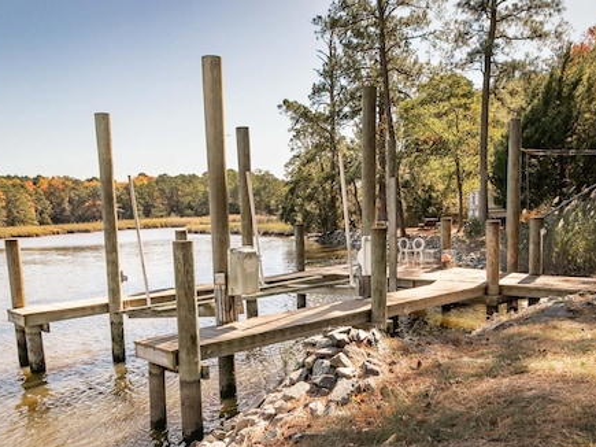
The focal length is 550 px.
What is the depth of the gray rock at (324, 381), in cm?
575.0
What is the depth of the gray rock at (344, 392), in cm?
527.1
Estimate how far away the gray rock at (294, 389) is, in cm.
585.2
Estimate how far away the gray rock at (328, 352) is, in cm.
650.0
